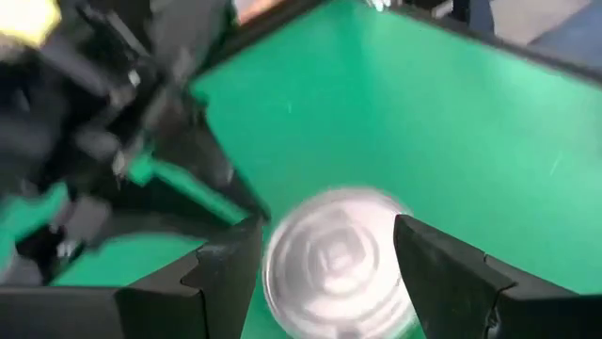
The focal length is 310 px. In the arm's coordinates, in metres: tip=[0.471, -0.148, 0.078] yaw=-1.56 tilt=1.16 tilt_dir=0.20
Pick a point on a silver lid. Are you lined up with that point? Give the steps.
Silver lid: at (337, 297)
Where the gripper would land if lowered straight down: (368, 284)
Offset right in the image ≈ -0.015 m
Offset up in the image ≈ -0.004 m
Image right, in the arm's axes = (cos(yaw), sin(yaw)) = (cos(-1.56), sin(-1.56)) = (0.011, -1.000)
Image up, in the arm's axes = (-sin(yaw), cos(yaw)) = (1.000, 0.011)
Move = offset right × image right + offset up × image up = -0.015 × (0.011, -1.000) + (-0.004) × (1.000, 0.011) = (-0.004, 0.015) m
Goal = tip + move = (0.471, -0.148) + (-0.004, 0.015) = (0.467, -0.133) m
Distance to move = √((-0.004)² + 0.015²) = 0.016 m
Lined up (within 0.02 m)? 0.016 < 0.02, so yes
